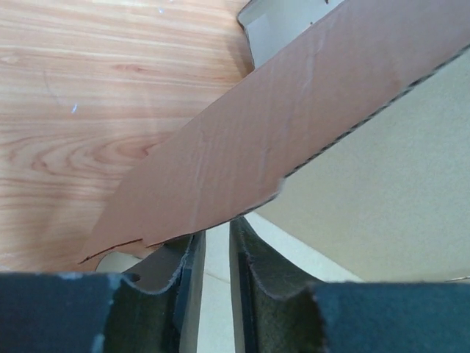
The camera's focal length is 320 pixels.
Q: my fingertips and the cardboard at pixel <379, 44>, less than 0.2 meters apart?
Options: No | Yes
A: Yes
